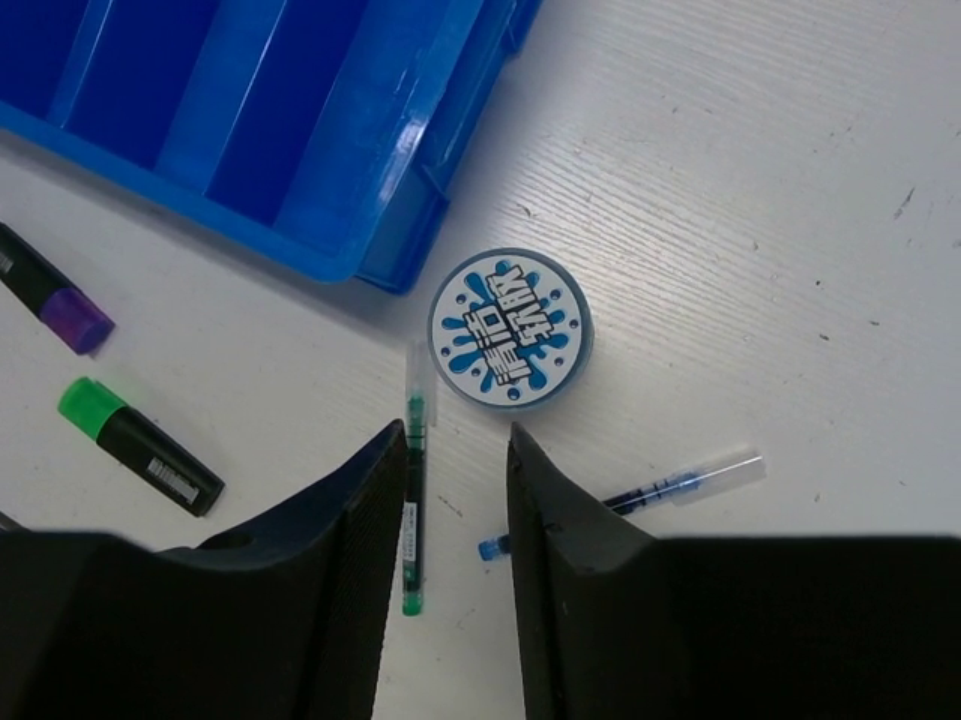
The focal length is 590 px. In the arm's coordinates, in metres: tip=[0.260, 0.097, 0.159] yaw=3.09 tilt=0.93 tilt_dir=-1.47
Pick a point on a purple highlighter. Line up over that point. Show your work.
Purple highlighter: at (32, 278)
Going straight down, the gripper lands at: (504, 417)
Error right in the picture ≈ -0.283 m
Error up in the picture ≈ 0.072 m
Picture right, in the arm's axes = (cos(yaw), sin(yaw)) = (cos(3.09), sin(3.09)) = (-0.999, 0.052)
Picture up, in the arm's axes = (-sin(yaw), cos(yaw)) = (-0.052, -0.999)
Move = error right · picture right + error up · picture up = -0.283 · (-0.999, 0.052) + 0.072 · (-0.052, -0.999) = (0.279, -0.087) m
Target = tip + move = (0.260, 0.097) + (0.279, -0.087) = (0.539, 0.010) m
Distance to move = √(0.279² + (-0.087)²) = 0.292 m
Lined up before moving (within 0.02 m)? 0.292 ≥ 0.02, so no
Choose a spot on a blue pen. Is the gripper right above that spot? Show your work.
Blue pen: at (742, 468)
Going straight down, the gripper lands at: (504, 417)
Error right in the picture ≈ 0.102 m
Error up in the picture ≈ -0.025 m
Picture right, in the arm's axes = (cos(yaw), sin(yaw)) = (cos(3.09), sin(3.09)) = (-0.999, 0.052)
Picture up, in the arm's axes = (-sin(yaw), cos(yaw)) = (-0.052, -0.999)
Move = error right · picture right + error up · picture up = 0.102 · (-0.999, 0.052) + (-0.025) · (-0.052, -0.999) = (-0.101, 0.030) m
Target = tip + move = (0.260, 0.097) + (-0.101, 0.030) = (0.159, 0.127) m
Distance to move = √((-0.101)² + 0.030²) = 0.105 m
Lined up (within 0.02 m)? 0.105 ≥ 0.02, so no
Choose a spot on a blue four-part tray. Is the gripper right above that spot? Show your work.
Blue four-part tray: at (302, 126)
Going straight down, the gripper lands at: (504, 417)
Error right in the picture ≈ -0.114 m
Error up in the picture ≈ 0.145 m
Picture right, in the arm's axes = (cos(yaw), sin(yaw)) = (cos(3.09), sin(3.09)) = (-0.999, 0.052)
Picture up, in the arm's axes = (-sin(yaw), cos(yaw)) = (-0.052, -0.999)
Move = error right · picture right + error up · picture up = -0.114 · (-0.999, 0.052) + 0.145 · (-0.052, -0.999) = (0.106, -0.151) m
Target = tip + move = (0.260, 0.097) + (0.106, -0.151) = (0.366, -0.054) m
Distance to move = √(0.106² + (-0.151)²) = 0.184 m
Lined up (within 0.02 m)? 0.184 ≥ 0.02, so no
